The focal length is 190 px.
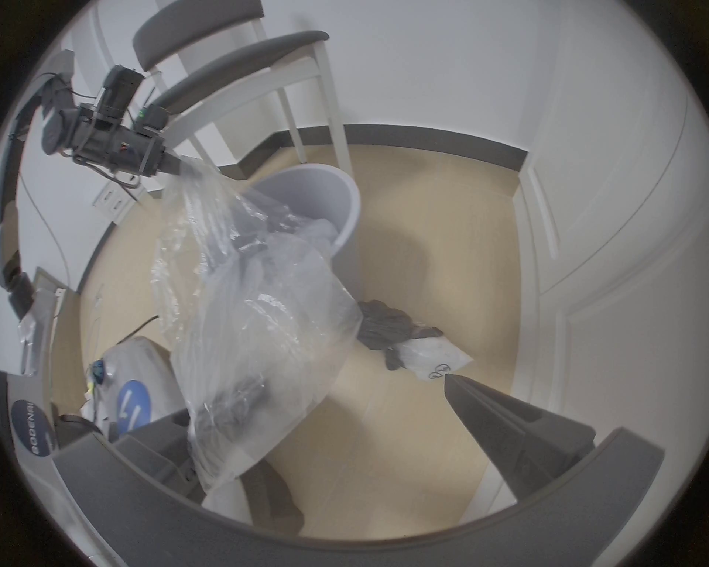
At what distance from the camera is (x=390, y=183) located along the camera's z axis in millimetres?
573

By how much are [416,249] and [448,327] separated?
0.198 meters

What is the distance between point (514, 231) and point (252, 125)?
1.110m

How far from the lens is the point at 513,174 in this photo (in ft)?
1.729

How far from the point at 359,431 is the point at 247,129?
3.745ft

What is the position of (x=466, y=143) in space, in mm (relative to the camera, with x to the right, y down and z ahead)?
(418, -524, 545)

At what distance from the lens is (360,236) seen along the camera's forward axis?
49.3 cm

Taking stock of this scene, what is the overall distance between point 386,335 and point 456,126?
0.757 m

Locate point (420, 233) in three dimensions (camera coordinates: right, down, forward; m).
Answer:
(0.170, -0.132, 0.468)

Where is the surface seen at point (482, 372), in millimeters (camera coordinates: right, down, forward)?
(249, 172, 307)

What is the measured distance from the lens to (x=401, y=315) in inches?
11.97

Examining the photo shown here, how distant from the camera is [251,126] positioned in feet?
2.119

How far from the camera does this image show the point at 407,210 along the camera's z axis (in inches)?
20.00

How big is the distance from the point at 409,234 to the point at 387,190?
0.637ft

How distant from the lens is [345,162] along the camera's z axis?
17.75 inches

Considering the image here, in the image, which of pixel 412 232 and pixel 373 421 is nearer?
pixel 373 421

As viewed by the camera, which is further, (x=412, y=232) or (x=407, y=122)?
(x=407, y=122)

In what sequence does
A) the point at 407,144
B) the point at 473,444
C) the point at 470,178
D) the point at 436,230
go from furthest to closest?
the point at 407,144 → the point at 470,178 → the point at 436,230 → the point at 473,444

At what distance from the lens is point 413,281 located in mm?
413

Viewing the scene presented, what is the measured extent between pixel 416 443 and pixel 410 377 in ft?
0.414

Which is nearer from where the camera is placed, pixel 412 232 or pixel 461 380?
pixel 461 380

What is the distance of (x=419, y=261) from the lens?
43.2 cm

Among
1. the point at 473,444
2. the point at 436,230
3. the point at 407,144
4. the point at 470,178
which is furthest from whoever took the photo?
the point at 407,144
